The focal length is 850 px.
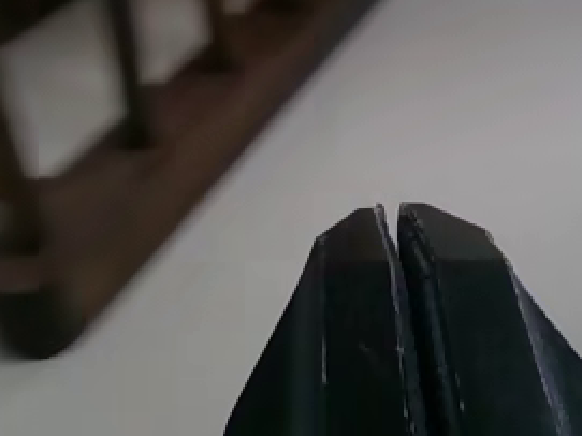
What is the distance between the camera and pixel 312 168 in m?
0.22

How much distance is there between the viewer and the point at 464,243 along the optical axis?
0.08m

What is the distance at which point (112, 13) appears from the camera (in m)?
0.19

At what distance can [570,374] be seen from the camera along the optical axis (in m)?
0.07

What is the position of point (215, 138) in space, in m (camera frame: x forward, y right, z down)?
(0.217, -0.019, -0.020)

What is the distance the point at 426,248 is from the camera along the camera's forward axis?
8.0cm

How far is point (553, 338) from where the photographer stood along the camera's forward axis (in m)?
0.07

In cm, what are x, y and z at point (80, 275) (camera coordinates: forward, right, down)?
(17.8, -4.3, 1.2)

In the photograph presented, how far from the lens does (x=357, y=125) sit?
0.778 ft

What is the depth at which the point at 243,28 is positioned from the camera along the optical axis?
0.25m

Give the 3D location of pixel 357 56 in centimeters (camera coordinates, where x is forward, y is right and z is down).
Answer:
(26.5, 2.1, -5.1)

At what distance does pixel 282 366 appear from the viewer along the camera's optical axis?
73 millimetres
